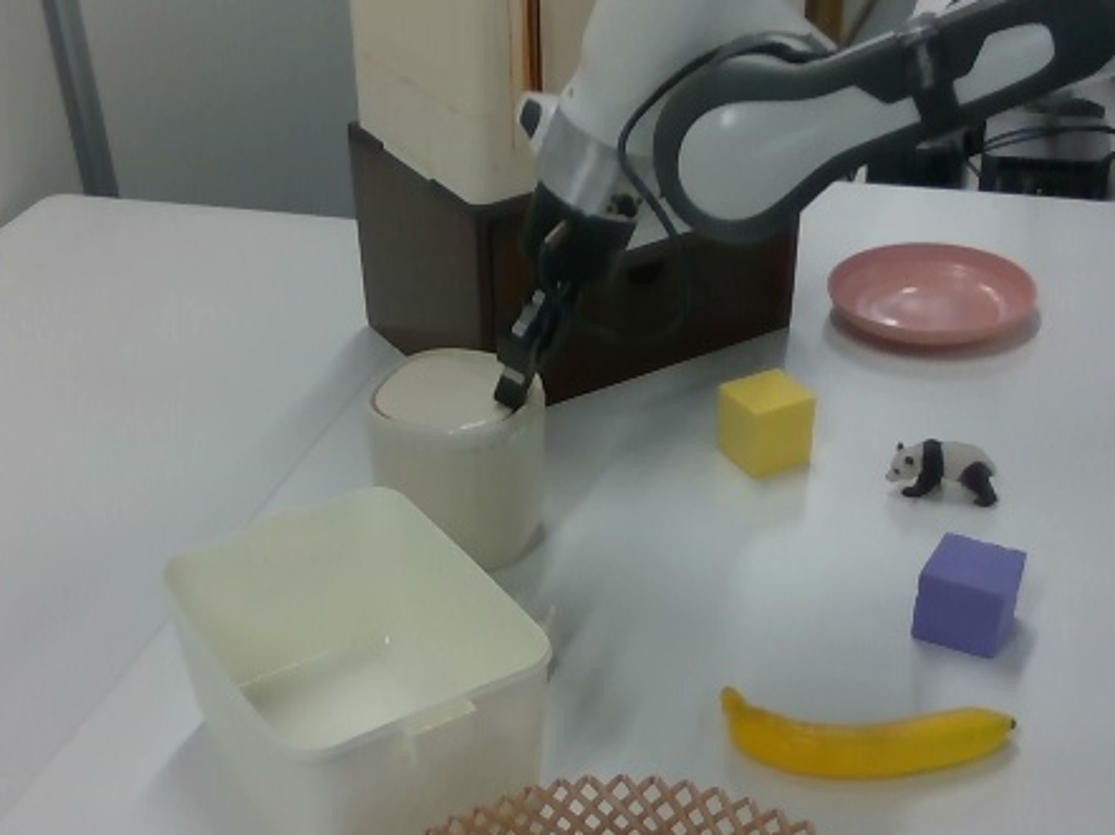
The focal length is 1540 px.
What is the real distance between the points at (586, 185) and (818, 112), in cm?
18.8
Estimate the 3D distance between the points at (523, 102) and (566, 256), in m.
0.121
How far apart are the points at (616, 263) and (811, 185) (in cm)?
20.5
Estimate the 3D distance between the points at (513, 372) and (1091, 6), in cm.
46.4
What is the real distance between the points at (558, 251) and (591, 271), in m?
0.027
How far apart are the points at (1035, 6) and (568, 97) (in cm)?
29.9
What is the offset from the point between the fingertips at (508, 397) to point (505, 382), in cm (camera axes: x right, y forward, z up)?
-0.3, -2.3, 0.9
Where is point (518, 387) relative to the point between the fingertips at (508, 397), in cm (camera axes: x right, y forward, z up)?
0.7, -2.5, 0.5
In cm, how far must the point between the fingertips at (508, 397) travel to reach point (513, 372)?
3.2
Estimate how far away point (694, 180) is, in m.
0.891
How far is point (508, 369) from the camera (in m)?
1.137
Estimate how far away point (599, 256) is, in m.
1.047
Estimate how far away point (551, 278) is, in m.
1.059
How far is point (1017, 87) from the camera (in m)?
0.833
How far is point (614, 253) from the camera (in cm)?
105.3
